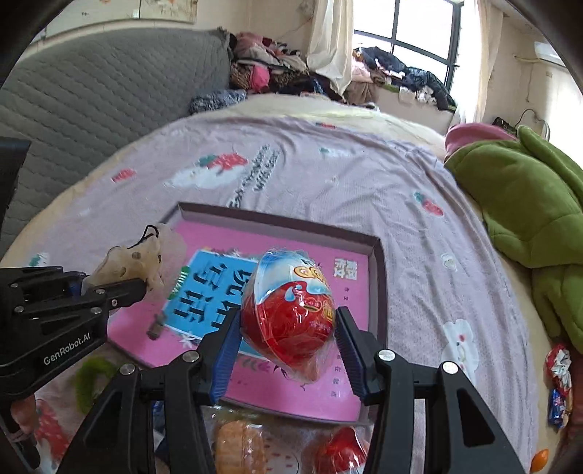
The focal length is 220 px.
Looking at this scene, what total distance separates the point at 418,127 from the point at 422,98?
1.36 meters

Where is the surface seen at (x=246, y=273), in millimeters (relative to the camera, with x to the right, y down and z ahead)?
(-51, 21, 261)

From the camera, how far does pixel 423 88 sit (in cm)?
161.0

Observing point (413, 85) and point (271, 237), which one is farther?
point (413, 85)

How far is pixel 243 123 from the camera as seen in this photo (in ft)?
2.10

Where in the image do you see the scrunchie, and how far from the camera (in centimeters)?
[135,266], 13.8 centimeters

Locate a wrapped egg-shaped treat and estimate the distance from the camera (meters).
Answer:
[291, 310], 0.096 meters

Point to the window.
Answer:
(419, 36)

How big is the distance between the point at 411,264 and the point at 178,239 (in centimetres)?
29.1

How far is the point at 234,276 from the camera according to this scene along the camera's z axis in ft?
0.84

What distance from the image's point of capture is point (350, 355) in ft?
0.27

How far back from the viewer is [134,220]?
313 mm

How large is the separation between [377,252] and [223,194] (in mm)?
267

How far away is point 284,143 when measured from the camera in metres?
0.52

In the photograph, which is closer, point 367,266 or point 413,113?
point 367,266

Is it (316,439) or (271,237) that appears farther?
(271,237)

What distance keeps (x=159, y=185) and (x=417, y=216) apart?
0.50 meters

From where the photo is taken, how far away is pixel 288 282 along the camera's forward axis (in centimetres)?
10.3

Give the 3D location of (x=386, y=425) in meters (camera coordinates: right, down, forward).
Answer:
(0.026, 0.045, 0.042)

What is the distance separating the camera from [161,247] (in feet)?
0.52
